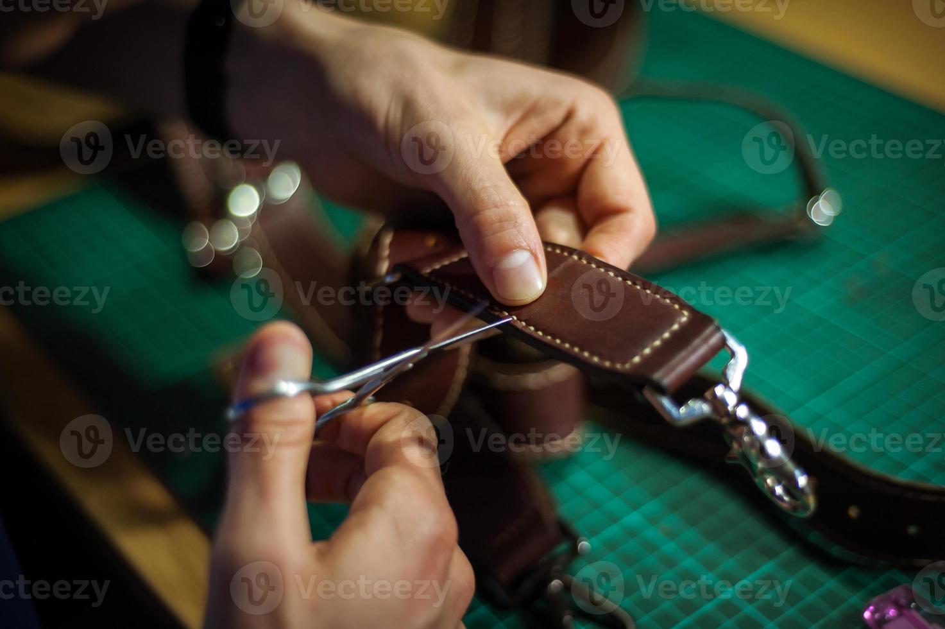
Q1. What's the camera's distance to the silver metal clasp at pixel (745, 434), in centimetres? Just the number.
A1. 35.7

Q2. How far does the camera sit from the metal scissors, in centimetres? Just the number.
A2. 34.0

Q3. In the actual world, the metal scissors at pixel (367, 373) is how far from the silver metal clasp at pixel (745, 434), in centimetres? Just the number.
A3. 11.9

